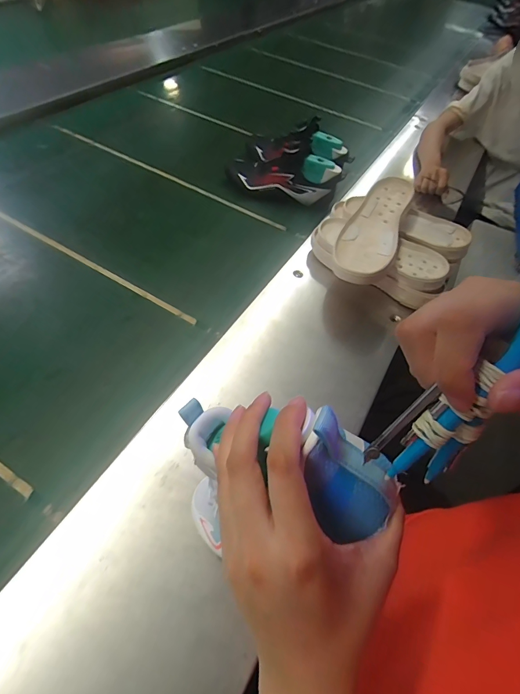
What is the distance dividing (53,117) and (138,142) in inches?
8.56

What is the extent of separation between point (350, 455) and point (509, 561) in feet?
0.54

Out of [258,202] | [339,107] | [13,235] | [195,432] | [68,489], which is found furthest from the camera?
[339,107]

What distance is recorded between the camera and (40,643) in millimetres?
309

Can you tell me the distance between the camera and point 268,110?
3.593 feet

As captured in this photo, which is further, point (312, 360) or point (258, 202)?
point (258, 202)

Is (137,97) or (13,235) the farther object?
(137,97)

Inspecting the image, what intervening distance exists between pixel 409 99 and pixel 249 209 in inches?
37.48

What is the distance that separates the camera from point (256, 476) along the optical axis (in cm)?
18.5

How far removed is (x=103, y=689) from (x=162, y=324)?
0.42m

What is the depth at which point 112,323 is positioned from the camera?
1.779ft

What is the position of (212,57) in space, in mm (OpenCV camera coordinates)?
(-146, -883, 1073)

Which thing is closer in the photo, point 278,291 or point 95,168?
point 278,291

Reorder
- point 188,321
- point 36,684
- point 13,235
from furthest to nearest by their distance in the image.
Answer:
point 13,235
point 188,321
point 36,684

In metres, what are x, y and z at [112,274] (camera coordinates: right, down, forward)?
(-0.256, -0.127, 0.610)

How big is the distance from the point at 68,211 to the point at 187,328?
382mm

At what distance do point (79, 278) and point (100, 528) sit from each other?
40.5 centimetres

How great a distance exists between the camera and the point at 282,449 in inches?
6.86

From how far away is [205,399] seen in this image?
0.46 metres

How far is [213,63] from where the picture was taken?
108.3cm

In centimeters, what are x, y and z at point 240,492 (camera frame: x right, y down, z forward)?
(-1.0, 7.5, 18.2)

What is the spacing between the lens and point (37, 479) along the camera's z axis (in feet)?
1.36

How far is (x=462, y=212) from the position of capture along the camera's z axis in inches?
43.03
